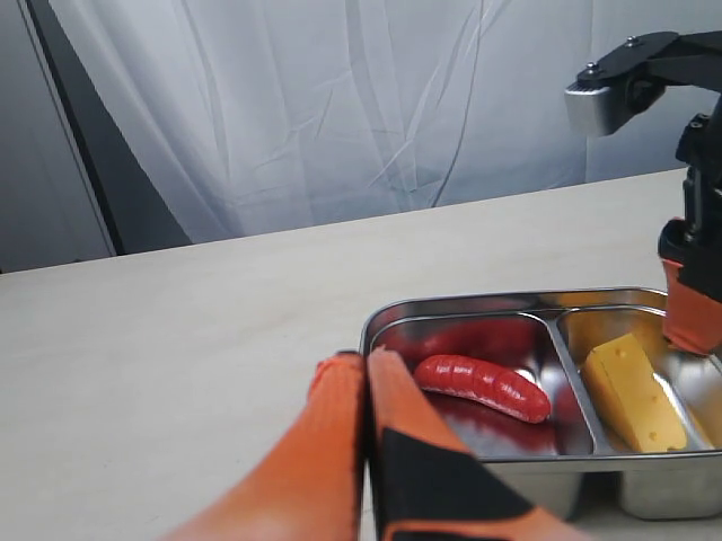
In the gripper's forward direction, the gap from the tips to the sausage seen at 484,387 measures 22.4 centimetres.
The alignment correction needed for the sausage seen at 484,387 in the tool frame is 8.4 centimetres right and 15.4 centimetres down.
